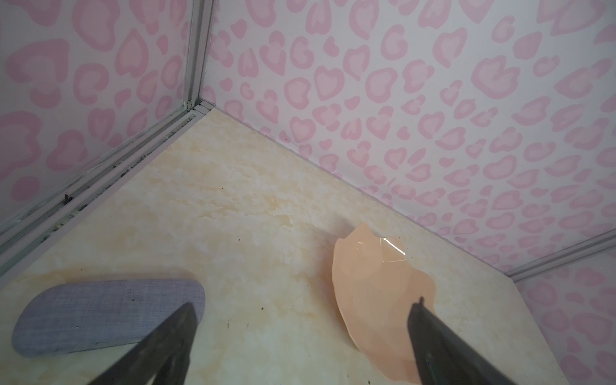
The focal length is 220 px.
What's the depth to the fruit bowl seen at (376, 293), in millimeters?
Estimated at 429 millimeters.
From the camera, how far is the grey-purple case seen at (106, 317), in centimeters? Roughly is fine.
Looks like 21 centimeters.
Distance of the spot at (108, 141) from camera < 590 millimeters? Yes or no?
Yes
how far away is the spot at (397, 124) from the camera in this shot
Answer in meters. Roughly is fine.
Roughly 0.54 meters.
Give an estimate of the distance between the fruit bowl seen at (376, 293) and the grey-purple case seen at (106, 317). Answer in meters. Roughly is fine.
Best guess: 0.41 meters.
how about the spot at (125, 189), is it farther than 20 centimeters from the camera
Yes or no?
Yes
